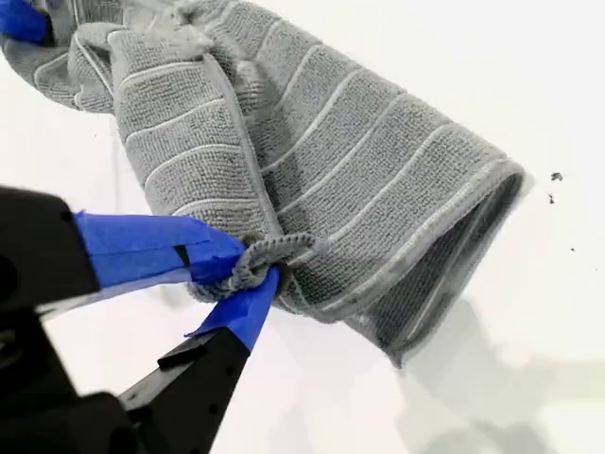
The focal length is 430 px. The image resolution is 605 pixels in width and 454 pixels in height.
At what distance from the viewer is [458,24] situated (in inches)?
7.15

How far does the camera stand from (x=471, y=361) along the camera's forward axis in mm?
193

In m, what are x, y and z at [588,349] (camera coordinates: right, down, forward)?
(0.109, 0.048, 0.166)

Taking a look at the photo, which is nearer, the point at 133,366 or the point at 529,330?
the point at 529,330

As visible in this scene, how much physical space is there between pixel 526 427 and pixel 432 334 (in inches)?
2.06

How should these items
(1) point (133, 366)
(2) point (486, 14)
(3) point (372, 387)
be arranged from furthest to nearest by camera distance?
(1) point (133, 366) > (3) point (372, 387) > (2) point (486, 14)

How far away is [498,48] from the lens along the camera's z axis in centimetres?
17.4

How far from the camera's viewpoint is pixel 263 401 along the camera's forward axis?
271 millimetres

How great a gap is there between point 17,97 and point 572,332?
53.6 cm

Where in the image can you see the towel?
[360,161]

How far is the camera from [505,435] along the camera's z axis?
0.616 feet

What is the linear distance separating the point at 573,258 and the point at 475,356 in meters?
0.059

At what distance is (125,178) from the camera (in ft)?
1.145

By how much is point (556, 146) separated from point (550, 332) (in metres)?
0.074

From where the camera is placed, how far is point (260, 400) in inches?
10.71

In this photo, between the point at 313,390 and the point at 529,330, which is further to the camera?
the point at 313,390

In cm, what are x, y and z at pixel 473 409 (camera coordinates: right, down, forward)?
(7.6, 8.3, 19.5)

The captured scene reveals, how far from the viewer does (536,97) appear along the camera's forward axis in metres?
0.168
